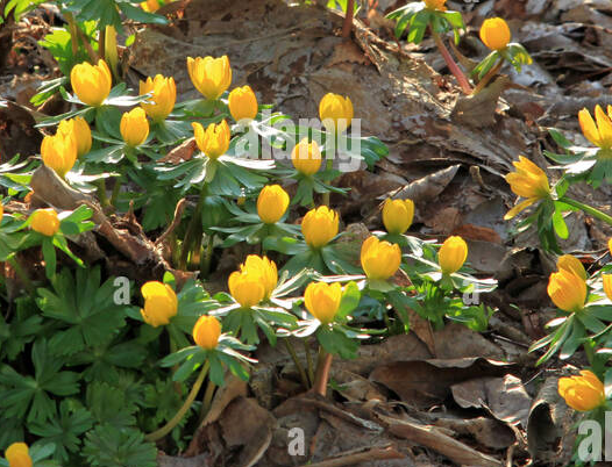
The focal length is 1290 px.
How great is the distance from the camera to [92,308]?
257cm

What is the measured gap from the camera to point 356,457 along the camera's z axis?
270cm

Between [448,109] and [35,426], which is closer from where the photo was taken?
[35,426]

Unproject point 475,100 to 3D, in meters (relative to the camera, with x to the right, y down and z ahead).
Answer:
(0.45, -0.35, 3.39)

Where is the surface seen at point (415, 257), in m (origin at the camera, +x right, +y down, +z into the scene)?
(0.22, 0.05, 2.60)

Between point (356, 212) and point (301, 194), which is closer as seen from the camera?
point (301, 194)

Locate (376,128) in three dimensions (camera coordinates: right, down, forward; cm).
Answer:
(18, -28, 337)

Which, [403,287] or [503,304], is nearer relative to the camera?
[403,287]

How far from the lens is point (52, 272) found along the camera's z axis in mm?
2463

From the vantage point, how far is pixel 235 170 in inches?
102

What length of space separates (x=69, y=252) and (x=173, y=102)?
1.56 feet

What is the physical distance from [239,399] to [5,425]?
19.2 inches

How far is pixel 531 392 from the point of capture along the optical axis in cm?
288

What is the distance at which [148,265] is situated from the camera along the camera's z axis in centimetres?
268

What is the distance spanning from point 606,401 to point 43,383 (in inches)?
43.5

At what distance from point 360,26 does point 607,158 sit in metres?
0.93

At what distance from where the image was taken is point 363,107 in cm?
338

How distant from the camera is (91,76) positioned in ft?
8.70

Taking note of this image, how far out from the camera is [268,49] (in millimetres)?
3391

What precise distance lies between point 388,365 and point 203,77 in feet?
2.53

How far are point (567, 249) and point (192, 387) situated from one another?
3.79 feet
